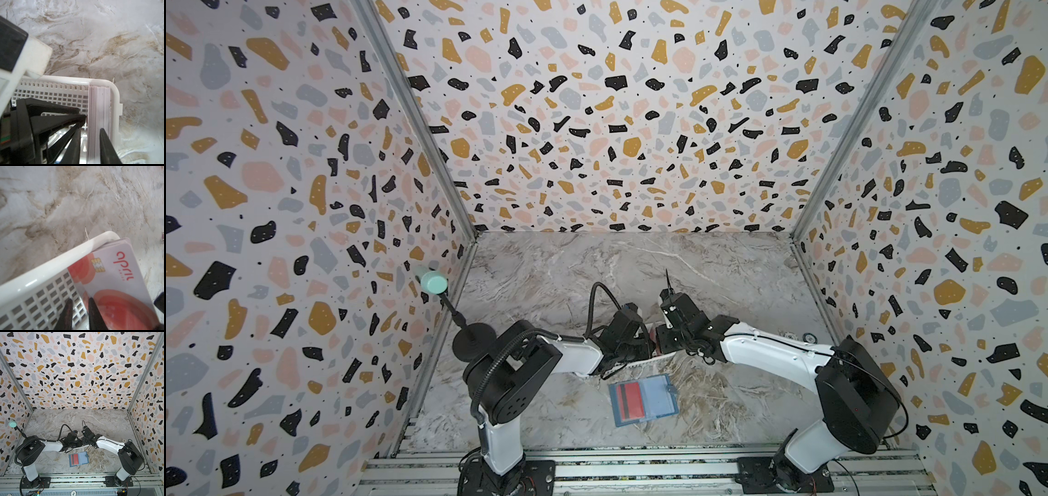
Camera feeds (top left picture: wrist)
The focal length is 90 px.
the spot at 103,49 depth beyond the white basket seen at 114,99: 0.065 meters
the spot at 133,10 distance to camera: 0.167 meters
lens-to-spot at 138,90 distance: 0.150 meters
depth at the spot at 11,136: 0.078 meters
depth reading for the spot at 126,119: 0.149 meters
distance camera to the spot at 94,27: 0.182 meters
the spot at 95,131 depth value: 0.106 meters
